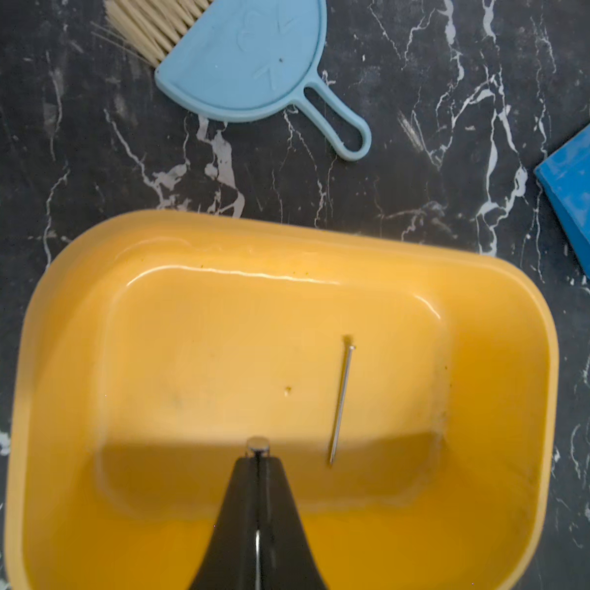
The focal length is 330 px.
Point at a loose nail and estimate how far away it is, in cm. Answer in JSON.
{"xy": [341, 403], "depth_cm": 20.6}
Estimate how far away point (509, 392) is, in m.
0.184
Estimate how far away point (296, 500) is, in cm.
20.3
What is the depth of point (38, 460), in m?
0.126
